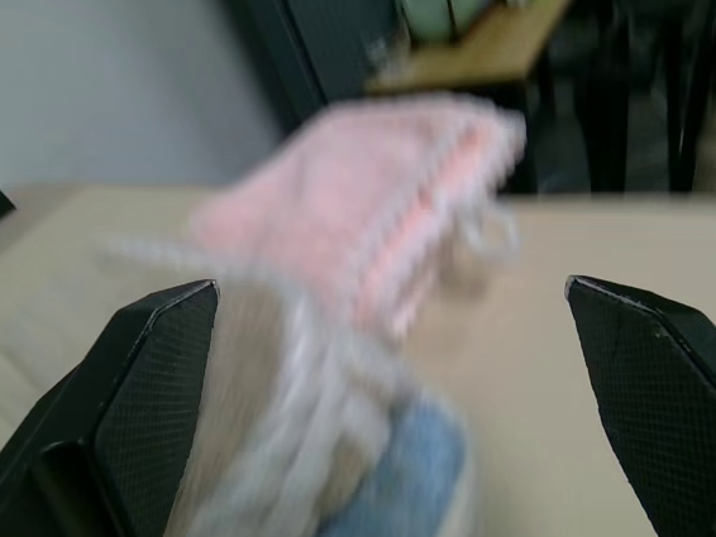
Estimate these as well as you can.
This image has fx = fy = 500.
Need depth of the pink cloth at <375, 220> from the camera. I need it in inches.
Approximately 7.9 in.
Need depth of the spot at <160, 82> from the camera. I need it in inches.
Approximately 31.3 in.
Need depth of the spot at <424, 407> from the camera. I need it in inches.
Approximately 4.8 in.
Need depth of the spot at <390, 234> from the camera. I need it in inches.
Approximately 7.6 in.
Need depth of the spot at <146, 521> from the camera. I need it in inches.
Approximately 2.6 in.
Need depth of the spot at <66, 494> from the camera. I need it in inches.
Approximately 2.2 in.
